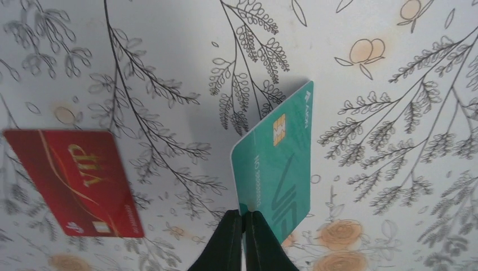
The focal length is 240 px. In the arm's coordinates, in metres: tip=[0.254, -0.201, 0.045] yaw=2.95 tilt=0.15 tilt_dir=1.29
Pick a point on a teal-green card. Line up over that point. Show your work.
Teal-green card: at (271, 152)
Spot straight below the gripper: (245, 160)
Error right in the image: about 0.010 m
Error up in the image: about 0.023 m
Image right, in the arm's axes = (cos(yaw), sin(yaw)) = (cos(2.95), sin(2.95)) = (-0.982, 0.190)
Image up, in the arm's axes = (-sin(yaw), cos(yaw)) = (-0.190, -0.982)
Move = error right * image right + error up * image up = 0.010 * (-0.982, 0.190) + 0.023 * (-0.190, -0.982) = (-0.014, -0.021) m
New position = tip + move = (0.254, -0.201) + (-0.014, -0.021) = (0.240, -0.222) m
Distance to move = sqrt((-0.014)^2 + (-0.021)^2) = 0.025 m
Lined up to begin with (within 0.02 m)? 0.025 >= 0.02, so no
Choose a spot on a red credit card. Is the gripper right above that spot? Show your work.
Red credit card: at (70, 160)
Spot straight below the gripper: (245, 160)
Error right in the image: about -0.093 m
Error up in the image: about 0.001 m
Image right, in the arm's axes = (cos(yaw), sin(yaw)) = (cos(2.95), sin(2.95)) = (-0.982, 0.190)
Image up, in the arm's axes = (-sin(yaw), cos(yaw)) = (-0.190, -0.982)
Move = error right * image right + error up * image up = -0.093 * (-0.982, 0.190) + 0.001 * (-0.190, -0.982) = (0.091, -0.019) m
New position = tip + move = (0.254, -0.201) + (0.091, -0.019) = (0.345, -0.220) m
Distance to move = sqrt(0.091^2 + (-0.019)^2) = 0.093 m
Lined up (within 0.02 m)? 0.093 >= 0.02, so no
